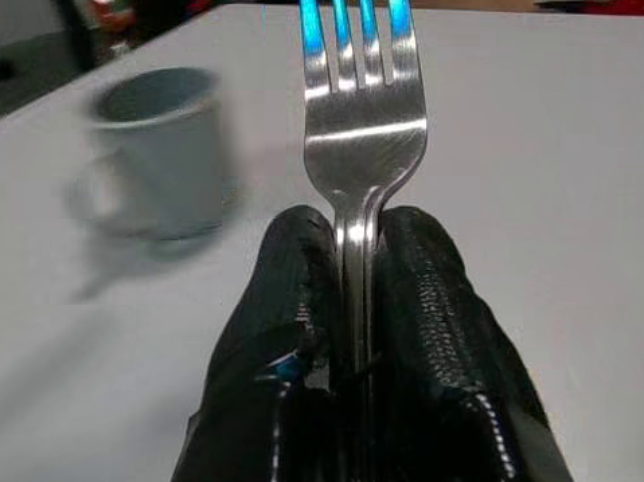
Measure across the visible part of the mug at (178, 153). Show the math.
Real size ≈ 6.0 cm
Edges: (108, 153), (223, 153)
Size in the image = 223 − 108 = 115 px
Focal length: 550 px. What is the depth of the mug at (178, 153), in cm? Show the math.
Depth = focal length × real size / size in the image = 550 × 6.0 / 115 = 28.7 cm
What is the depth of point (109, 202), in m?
0.377
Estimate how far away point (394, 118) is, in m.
0.115
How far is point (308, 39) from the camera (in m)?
0.126
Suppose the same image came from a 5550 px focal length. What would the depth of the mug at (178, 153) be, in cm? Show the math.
Depth = focal length × real size / size in the image = 5550 × 6.0 / 115 = 289.6 cm
